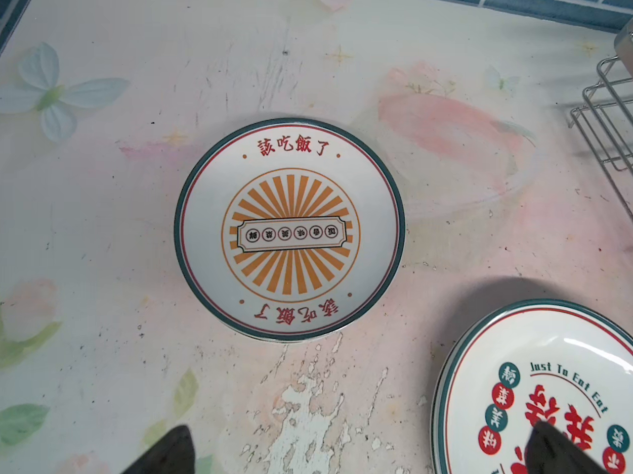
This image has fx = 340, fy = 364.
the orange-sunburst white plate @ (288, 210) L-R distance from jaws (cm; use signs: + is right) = -5.6
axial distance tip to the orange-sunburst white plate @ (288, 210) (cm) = 20.8
